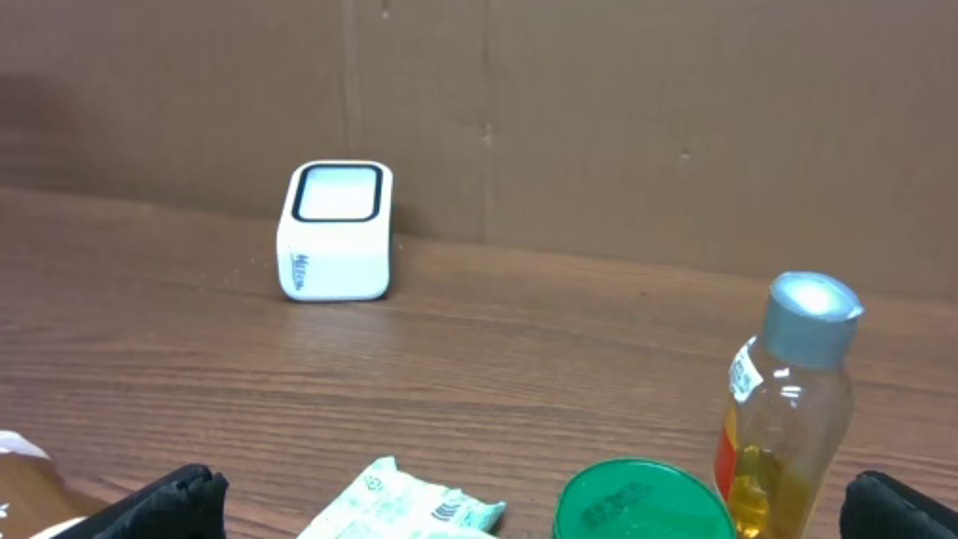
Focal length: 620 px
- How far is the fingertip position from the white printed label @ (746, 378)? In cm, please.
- Around 15.3 centimeters to the white printed label @ (746, 378).
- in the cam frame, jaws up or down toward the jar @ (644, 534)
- Down in the wrist-cam view.
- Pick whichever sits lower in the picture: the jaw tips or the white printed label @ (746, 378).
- The jaw tips are lower in the picture.
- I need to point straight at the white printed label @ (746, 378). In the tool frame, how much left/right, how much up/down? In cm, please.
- The sideways and vertical offset from the gripper's axis to the white printed label @ (746, 378) is 7.3 centimeters right and 5.9 centimeters down.
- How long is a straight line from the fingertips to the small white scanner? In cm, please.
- I estimate 44.6 centimeters.
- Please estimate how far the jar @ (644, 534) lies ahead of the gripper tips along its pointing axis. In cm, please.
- Close to 8.2 centimeters.
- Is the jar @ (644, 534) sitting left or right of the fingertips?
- Right, judging by the image.
